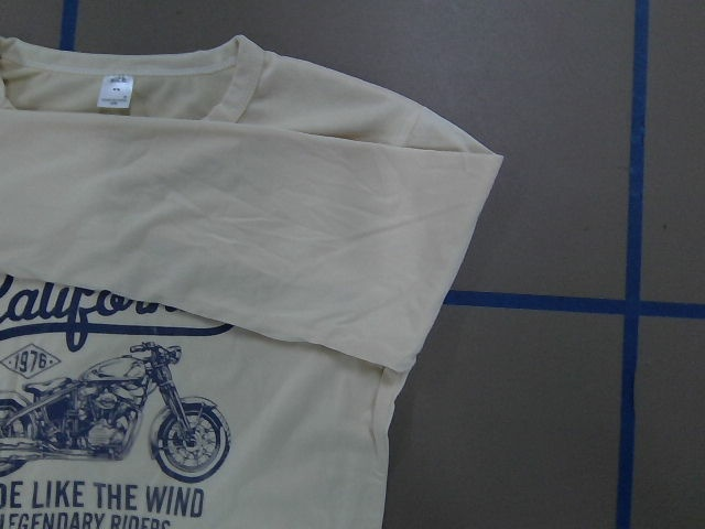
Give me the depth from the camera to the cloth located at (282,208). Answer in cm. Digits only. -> 34.3
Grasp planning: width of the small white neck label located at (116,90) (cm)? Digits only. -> 2.2
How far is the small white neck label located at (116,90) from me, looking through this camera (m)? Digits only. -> 0.346
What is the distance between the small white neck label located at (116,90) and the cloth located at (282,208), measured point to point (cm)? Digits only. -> 13.9
